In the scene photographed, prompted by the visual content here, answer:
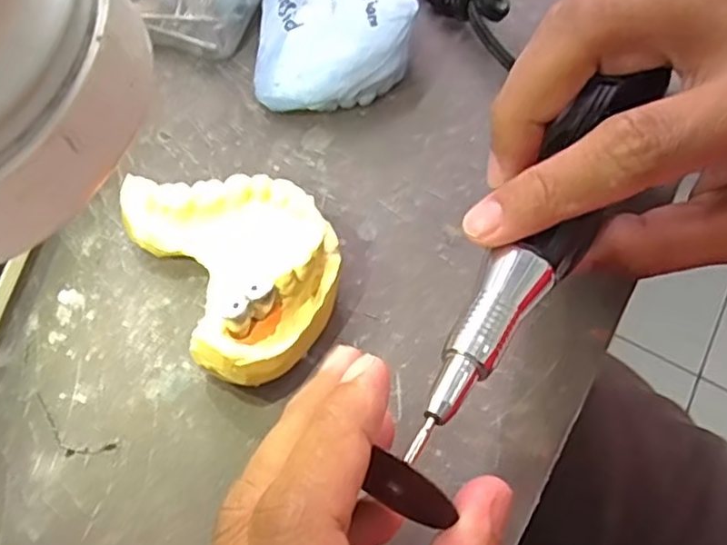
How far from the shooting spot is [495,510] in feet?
0.482

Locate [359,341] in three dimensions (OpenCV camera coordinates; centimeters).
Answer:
(-0.1, 2.3, 21.9)

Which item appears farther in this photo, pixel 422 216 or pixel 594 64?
pixel 422 216

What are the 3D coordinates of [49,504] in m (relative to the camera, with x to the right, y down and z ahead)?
(-0.089, 0.066, 0.183)

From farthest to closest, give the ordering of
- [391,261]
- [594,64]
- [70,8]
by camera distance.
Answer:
[391,261] > [594,64] > [70,8]

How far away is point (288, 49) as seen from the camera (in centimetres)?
24.3

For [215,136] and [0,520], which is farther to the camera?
[215,136]

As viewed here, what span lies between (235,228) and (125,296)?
0.043 metres

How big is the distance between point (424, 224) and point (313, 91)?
0.202 ft

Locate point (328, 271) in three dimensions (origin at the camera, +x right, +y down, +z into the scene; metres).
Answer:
(-0.011, 0.000, 0.204)

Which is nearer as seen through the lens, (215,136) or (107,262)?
(107,262)

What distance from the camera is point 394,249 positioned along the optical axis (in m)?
0.235

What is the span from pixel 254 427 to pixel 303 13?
150 millimetres

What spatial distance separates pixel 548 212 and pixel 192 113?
0.475 ft

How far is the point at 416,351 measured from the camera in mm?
219

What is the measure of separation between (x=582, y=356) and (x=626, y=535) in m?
0.278

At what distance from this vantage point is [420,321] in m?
0.224

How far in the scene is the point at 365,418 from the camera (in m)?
0.136

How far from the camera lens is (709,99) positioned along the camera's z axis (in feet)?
0.549

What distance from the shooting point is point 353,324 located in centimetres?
22.1

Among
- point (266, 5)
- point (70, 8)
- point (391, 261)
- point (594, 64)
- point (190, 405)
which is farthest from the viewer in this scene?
point (266, 5)

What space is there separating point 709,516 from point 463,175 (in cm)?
31.8

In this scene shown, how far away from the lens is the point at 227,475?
0.193 metres
